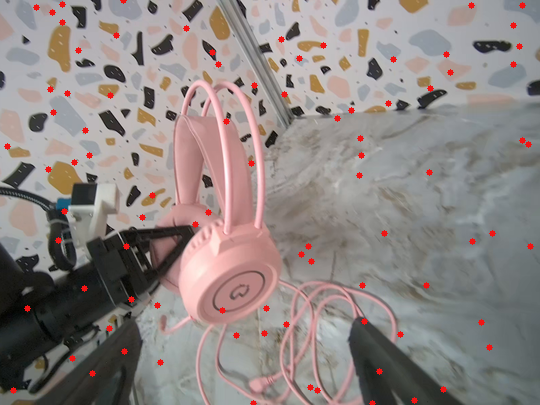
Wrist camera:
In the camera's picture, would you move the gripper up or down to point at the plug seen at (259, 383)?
Down.

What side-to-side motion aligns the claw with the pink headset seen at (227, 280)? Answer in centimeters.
Left: 1.3 cm.

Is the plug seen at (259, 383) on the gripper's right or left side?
Right.

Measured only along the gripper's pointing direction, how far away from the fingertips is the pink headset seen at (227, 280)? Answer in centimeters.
7.7 cm.

